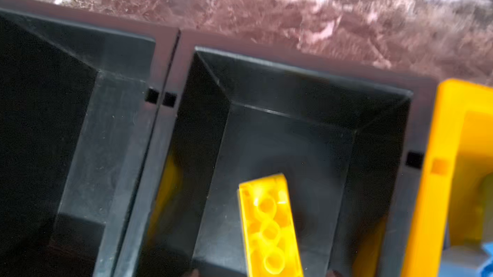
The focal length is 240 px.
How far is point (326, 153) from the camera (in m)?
0.174
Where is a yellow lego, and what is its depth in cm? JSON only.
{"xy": [270, 240], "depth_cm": 13.3}
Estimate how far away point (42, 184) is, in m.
0.177
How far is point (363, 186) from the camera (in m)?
0.140
